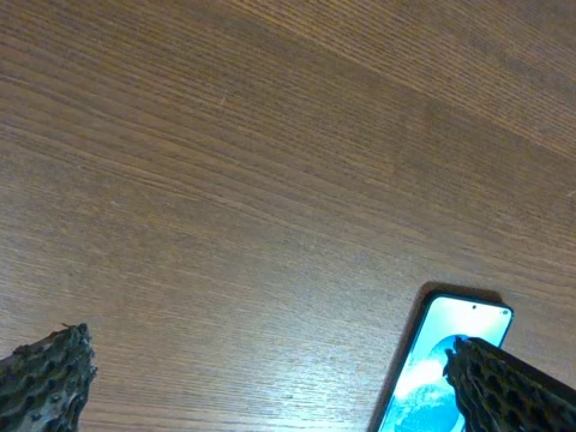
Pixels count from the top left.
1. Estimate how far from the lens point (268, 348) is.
approximately 26.3 centimeters
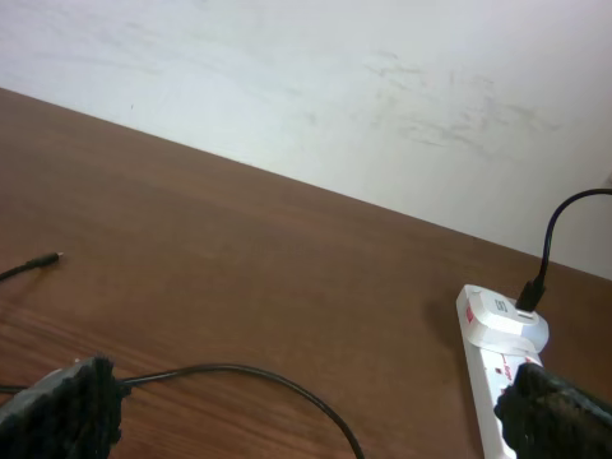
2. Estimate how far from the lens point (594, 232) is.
approximately 59.3 centimeters
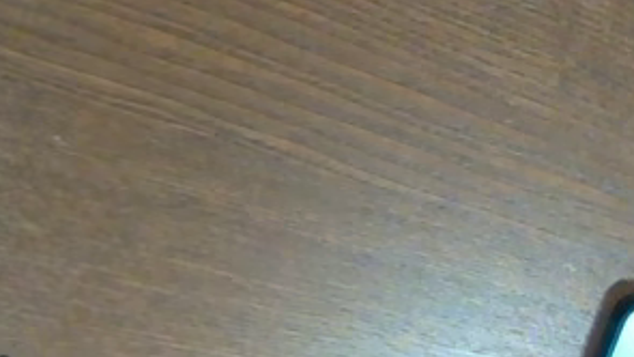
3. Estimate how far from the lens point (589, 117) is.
approximately 25.2 centimeters
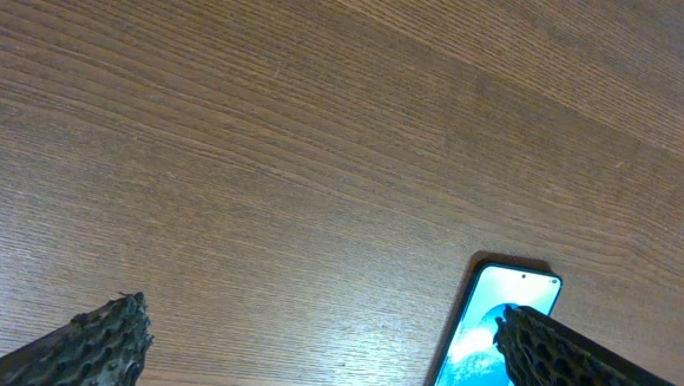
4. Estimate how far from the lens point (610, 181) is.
approximately 29.7 centimeters
